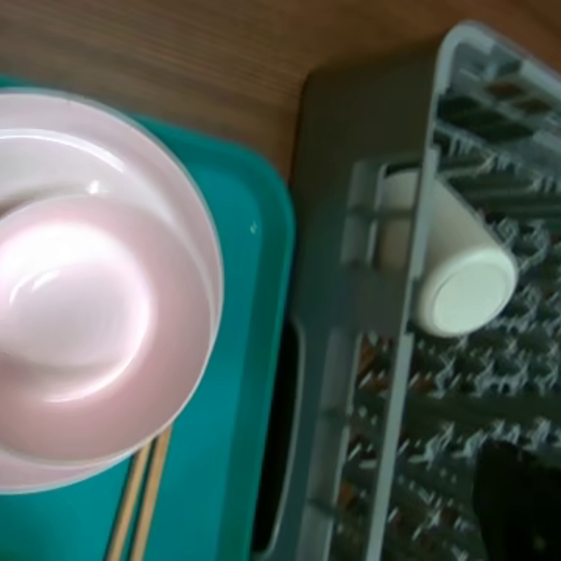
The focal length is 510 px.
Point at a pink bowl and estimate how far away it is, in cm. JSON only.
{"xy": [80, 318], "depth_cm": 26.0}
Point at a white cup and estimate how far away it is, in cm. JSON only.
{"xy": [471, 267], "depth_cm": 25.5}
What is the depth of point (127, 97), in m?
0.27
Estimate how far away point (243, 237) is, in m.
0.32
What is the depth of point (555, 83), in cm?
30.3
